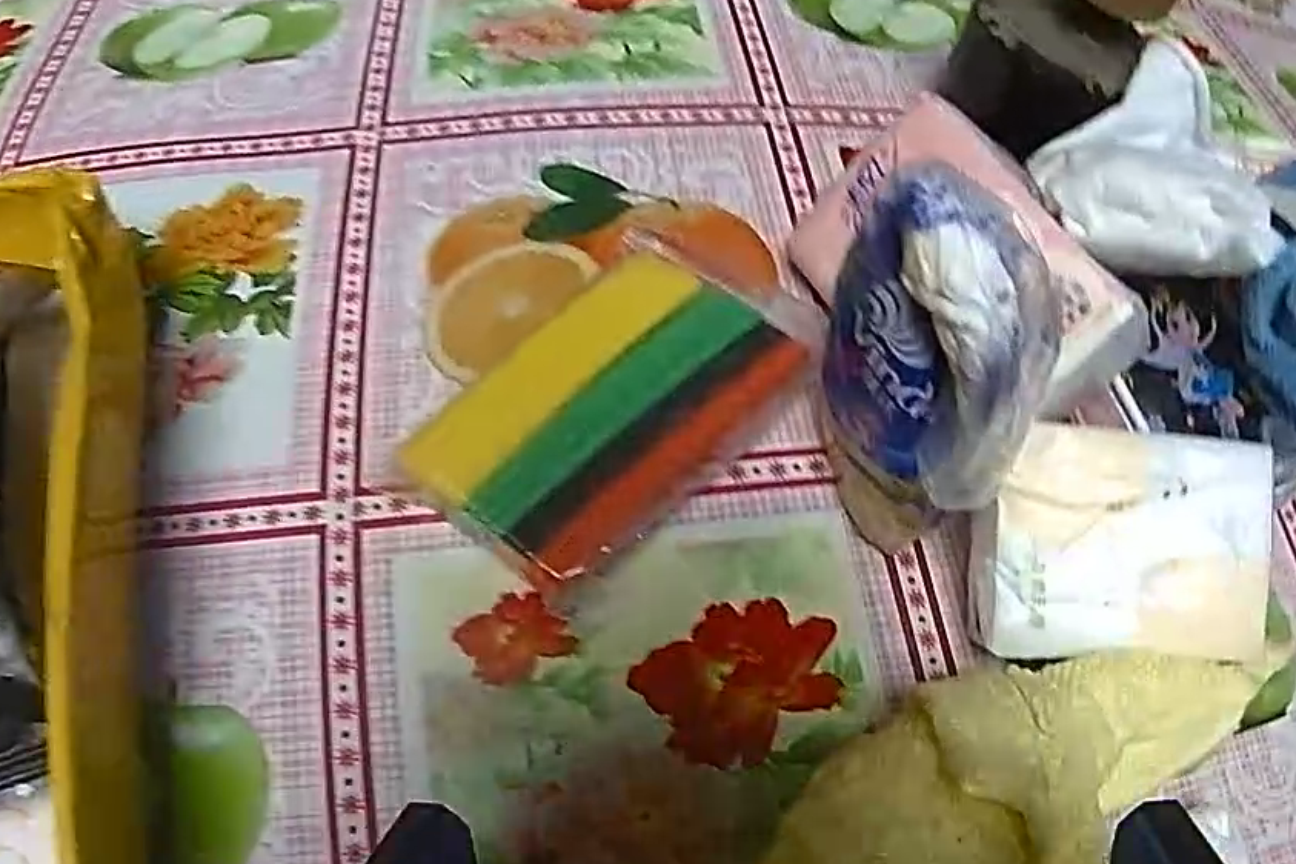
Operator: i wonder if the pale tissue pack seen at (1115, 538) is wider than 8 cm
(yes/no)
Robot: No
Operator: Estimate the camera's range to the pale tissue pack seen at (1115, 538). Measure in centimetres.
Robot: 18.9 cm
